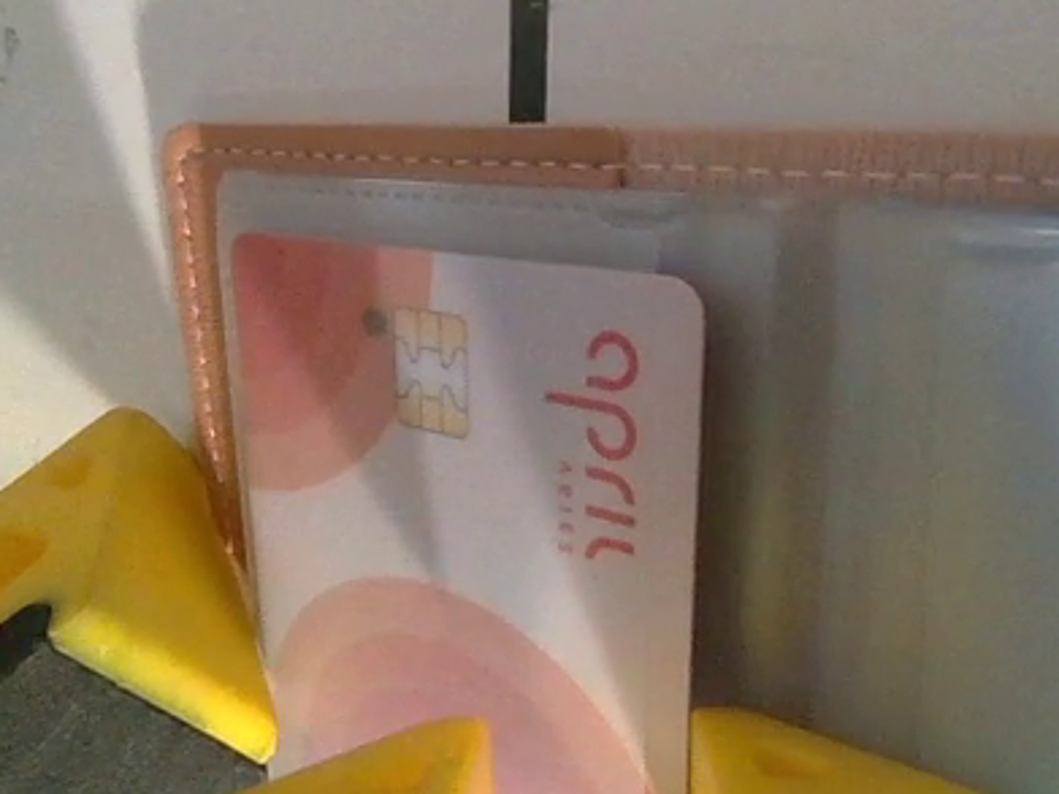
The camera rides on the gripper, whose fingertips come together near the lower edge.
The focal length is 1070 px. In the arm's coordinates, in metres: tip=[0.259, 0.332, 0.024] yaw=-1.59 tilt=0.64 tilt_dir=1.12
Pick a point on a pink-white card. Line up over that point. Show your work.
Pink-white card: at (480, 499)
Going straight down, the gripper lands at: (598, 756)
Gap right in the picture ≈ -0.012 m
Gap up in the picture ≈ 0.022 m
Picture right, in the arm's axes = (cos(yaw), sin(yaw)) = (cos(-1.59), sin(-1.59)) = (-0.019, -1.000)
Picture up, in the arm's axes = (-sin(yaw), cos(yaw)) = (1.000, -0.019)
Move = gap right × picture right + gap up × picture up = -0.012 × (-0.019, -1.000) + 0.022 × (1.000, -0.019) = (0.022, 0.012) m
Target = tip + move = (0.259, 0.332) + (0.022, 0.012) = (0.281, 0.344) m
Length of the move = √(0.022² + 0.012²) = 0.025 m
Lined up before moving (within 0.02 m)? 0.025 ≥ 0.02, so no
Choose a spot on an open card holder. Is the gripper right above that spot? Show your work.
Open card holder: at (1049, 527)
Going straight down, the gripper lands at: (598, 756)
Gap right in the picture ≈ 0.034 m
Gap up in the picture ≈ 0.028 m
Picture right, in the arm's axes = (cos(yaw), sin(yaw)) = (cos(-1.59), sin(-1.59)) = (-0.019, -1.000)
Picture up, in the arm's axes = (-sin(yaw), cos(yaw)) = (1.000, -0.019)
Move = gap right × picture right + gap up × picture up = 0.034 × (-0.019, -1.000) + 0.028 × (1.000, -0.019) = (0.027, -0.035) m
Target = tip + move = (0.259, 0.332) + (0.027, -0.035) = (0.286, 0.297) m
Length of the move = √(0.027² + (-0.035)²) = 0.044 m
Lined up (within 0.02 m)? 0.044 ≥ 0.02, so no
